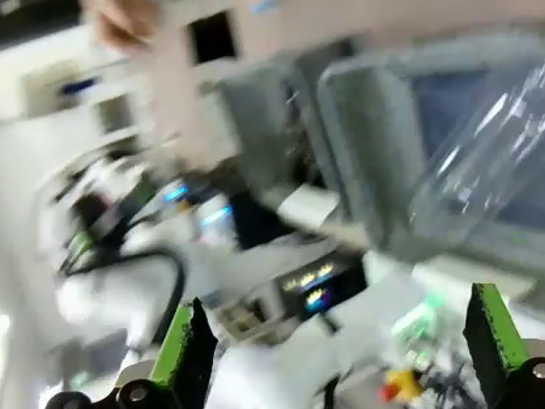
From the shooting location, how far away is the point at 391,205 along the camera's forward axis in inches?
20.56

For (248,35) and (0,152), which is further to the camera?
(0,152)

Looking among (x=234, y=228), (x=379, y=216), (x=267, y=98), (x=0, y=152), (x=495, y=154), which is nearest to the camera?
(x=495, y=154)

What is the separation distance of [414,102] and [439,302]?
457mm

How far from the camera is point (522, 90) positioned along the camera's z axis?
0.355 m

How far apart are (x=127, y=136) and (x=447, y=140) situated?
515.6 centimetres

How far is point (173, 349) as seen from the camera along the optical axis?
0.387 ft

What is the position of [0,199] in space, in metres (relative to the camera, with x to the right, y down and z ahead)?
(-3.052, -0.038, 4.723)

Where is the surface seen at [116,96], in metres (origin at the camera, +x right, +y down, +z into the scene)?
(-1.779, -1.204, 5.098)

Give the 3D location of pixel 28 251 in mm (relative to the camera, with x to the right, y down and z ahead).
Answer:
(-2794, 541, 4914)

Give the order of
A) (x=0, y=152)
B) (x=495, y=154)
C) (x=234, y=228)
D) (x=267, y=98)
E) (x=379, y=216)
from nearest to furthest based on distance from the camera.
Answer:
(x=495, y=154), (x=379, y=216), (x=267, y=98), (x=234, y=228), (x=0, y=152)

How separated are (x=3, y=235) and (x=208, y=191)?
158.99 inches

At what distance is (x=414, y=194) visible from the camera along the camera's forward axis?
524mm

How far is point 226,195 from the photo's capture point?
5.809 feet

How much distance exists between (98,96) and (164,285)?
486.4 centimetres

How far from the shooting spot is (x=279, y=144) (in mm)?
756

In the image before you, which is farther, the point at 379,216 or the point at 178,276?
the point at 178,276

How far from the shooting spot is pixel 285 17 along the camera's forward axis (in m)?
0.683

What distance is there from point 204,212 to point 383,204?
4.522ft

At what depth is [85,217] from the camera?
65.5 centimetres

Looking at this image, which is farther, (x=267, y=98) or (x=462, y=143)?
(x=267, y=98)

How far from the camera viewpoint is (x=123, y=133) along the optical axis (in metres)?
5.200

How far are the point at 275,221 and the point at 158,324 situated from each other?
42.49 inches
